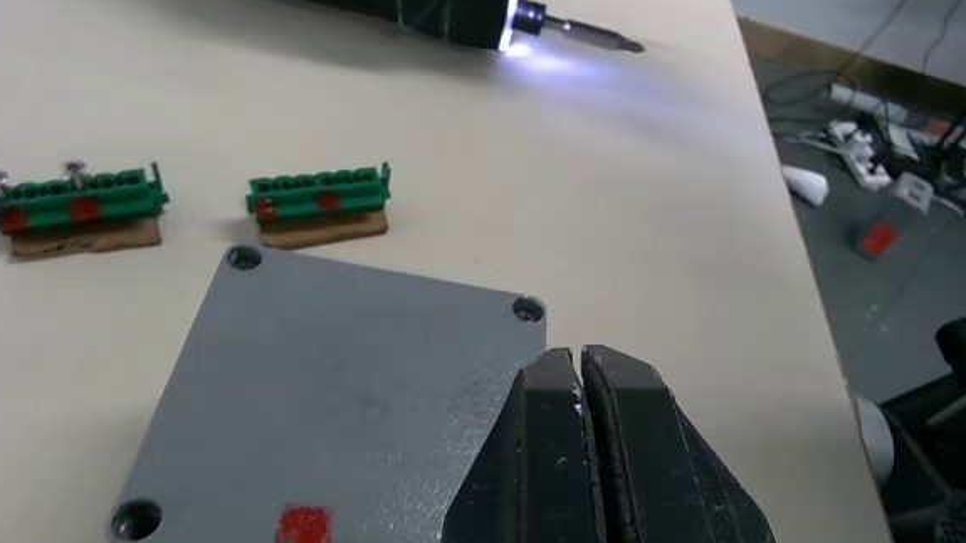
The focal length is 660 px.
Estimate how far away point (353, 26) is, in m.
0.326
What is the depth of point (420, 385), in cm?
14.1
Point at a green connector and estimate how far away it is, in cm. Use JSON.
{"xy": [351, 190], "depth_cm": 23.2}
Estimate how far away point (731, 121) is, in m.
0.354
